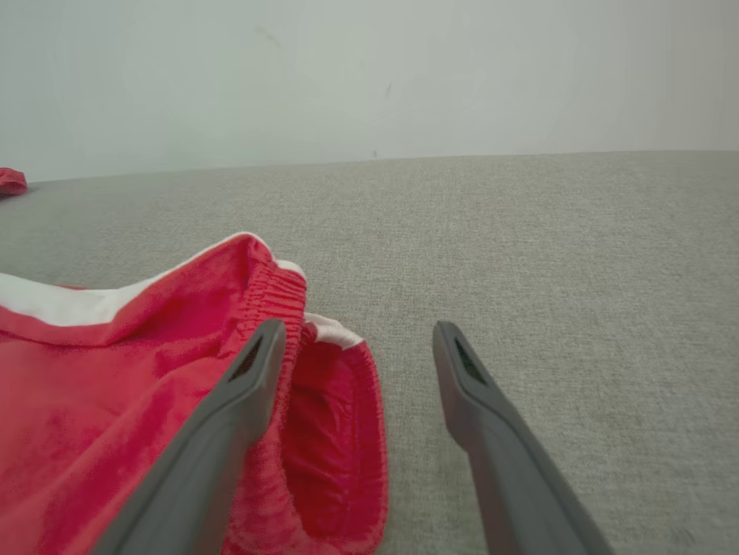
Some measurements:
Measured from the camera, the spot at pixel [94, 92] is 584 mm away.
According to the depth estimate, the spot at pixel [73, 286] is 218 mm from the camera.
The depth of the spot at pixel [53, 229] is 288 mm.
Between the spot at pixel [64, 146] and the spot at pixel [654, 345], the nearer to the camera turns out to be the spot at pixel [654, 345].
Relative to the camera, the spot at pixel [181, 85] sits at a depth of 561 mm.
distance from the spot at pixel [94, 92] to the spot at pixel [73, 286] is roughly 542 mm
